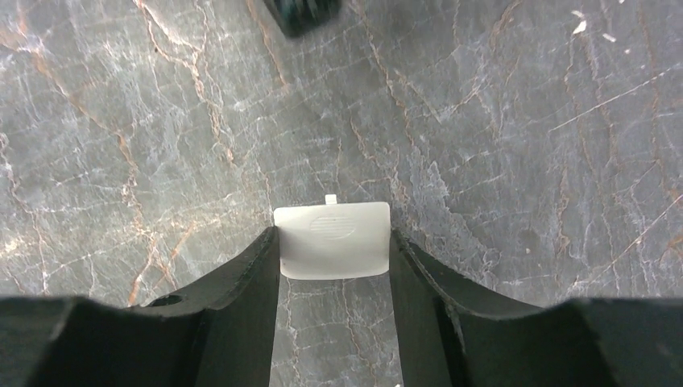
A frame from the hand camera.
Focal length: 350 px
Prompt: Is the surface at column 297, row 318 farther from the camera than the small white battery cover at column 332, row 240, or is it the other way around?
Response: the surface at column 297, row 318

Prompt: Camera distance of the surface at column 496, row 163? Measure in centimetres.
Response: roughly 18.8 centimetres

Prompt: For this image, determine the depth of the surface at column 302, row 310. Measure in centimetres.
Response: roughly 19.0 centimetres

